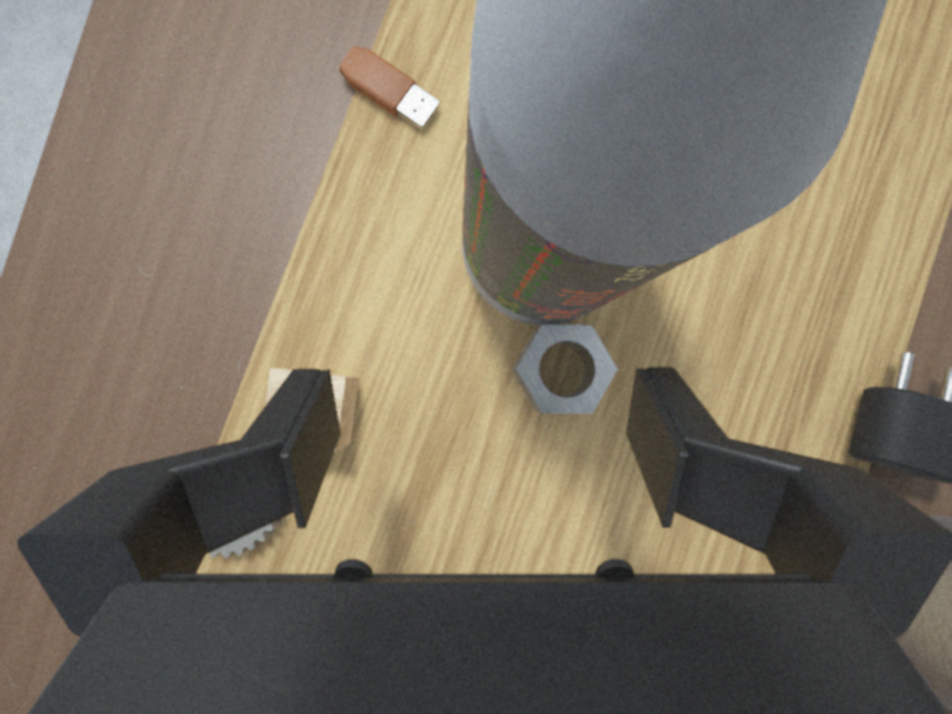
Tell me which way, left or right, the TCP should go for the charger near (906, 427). For alignment with the charger near (906, 427), the direction of travel is right.
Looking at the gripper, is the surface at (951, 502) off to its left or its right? With the gripper as reference, the surface at (951, 502) sits to the right.
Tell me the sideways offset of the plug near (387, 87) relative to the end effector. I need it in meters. The lateral offset of the plug near (387, 87) from the gripper fingertips is 0.04 meters left.
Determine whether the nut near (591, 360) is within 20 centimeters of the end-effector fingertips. yes
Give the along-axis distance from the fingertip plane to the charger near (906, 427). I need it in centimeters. The fingertips would come level with the charger near (906, 427) after a forward move of 5 centimeters.
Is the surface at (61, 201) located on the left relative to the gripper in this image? yes
